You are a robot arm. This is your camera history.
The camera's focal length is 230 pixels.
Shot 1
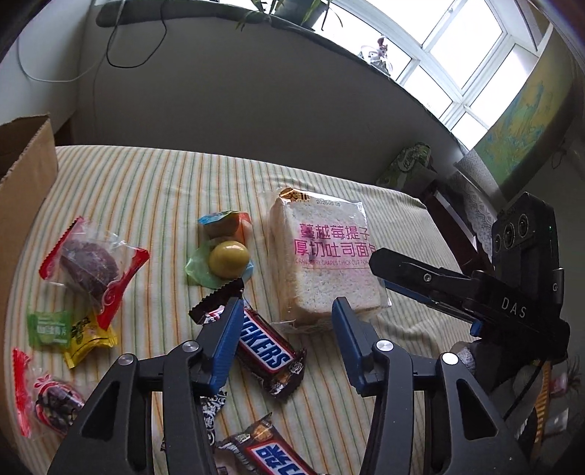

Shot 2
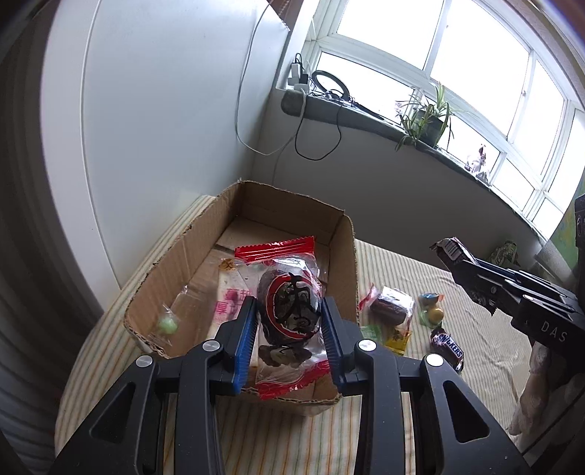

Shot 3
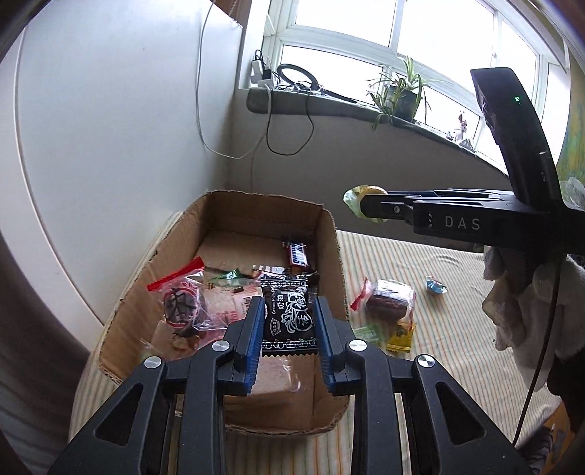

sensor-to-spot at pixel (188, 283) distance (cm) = 15.5
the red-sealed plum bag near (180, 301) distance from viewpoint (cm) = 14.3
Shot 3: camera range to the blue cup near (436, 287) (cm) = 26.9
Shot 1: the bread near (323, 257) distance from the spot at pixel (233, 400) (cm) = 11.6
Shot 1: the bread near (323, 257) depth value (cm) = 16.5
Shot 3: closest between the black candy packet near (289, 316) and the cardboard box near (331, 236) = black candy packet
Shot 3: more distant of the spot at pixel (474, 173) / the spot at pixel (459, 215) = spot at pixel (474, 173)
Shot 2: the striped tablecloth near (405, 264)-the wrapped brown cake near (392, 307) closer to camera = wrapped brown cake
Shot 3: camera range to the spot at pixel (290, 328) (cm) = 10.8
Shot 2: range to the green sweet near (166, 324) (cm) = 16.3
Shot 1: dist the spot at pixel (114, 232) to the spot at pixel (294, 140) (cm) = 61.7
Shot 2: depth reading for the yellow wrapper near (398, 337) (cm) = 23.6
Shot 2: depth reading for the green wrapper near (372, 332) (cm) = 24.1
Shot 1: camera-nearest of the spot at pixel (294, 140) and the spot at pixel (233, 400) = spot at pixel (233, 400)
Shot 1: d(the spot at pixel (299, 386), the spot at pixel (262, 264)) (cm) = 9.6
